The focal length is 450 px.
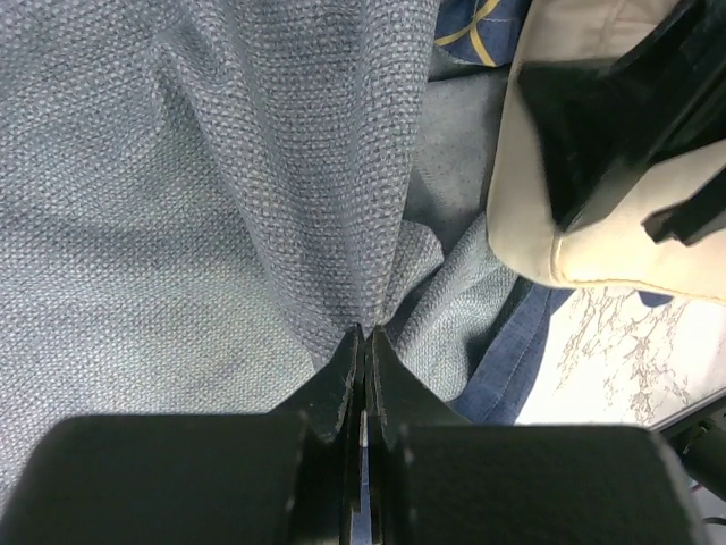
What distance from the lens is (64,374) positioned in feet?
0.64

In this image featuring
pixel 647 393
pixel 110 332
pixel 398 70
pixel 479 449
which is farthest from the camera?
pixel 647 393

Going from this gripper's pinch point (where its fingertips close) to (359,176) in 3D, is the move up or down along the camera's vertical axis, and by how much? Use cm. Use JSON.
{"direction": "up", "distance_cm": 5.1}

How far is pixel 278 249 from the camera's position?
0.17 meters

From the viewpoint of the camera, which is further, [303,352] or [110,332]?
[303,352]

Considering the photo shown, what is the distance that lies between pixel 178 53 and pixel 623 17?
6.88 inches

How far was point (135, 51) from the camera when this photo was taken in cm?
16.1

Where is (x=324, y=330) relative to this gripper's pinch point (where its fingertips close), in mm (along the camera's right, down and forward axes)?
(-15, 3, 19)

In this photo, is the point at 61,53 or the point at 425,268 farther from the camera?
the point at 425,268

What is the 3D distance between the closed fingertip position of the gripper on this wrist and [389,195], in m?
0.04

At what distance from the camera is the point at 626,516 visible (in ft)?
0.10

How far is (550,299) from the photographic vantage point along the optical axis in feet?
0.87

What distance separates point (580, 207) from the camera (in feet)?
0.54

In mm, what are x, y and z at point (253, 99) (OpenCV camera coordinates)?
(-43, -64, 163)

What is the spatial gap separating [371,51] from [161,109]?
0.09 metres

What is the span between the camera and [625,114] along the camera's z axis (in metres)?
0.14

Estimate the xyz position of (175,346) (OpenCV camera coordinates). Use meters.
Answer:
(-0.093, 0.035, 0.211)

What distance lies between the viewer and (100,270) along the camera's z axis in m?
0.19

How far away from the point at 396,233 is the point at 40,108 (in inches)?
5.32

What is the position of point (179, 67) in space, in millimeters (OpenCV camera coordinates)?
(-68, -74, 158)

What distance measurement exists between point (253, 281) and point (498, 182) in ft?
0.41

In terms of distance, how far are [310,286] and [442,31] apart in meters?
0.13

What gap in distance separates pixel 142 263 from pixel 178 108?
68 mm

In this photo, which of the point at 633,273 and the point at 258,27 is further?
the point at 633,273

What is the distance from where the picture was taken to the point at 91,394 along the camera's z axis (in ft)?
0.66

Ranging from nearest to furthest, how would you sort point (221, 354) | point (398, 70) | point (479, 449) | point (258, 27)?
point (479, 449)
point (398, 70)
point (258, 27)
point (221, 354)

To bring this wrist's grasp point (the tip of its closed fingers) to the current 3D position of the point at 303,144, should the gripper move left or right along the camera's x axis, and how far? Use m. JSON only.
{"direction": "left", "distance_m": 0.025}
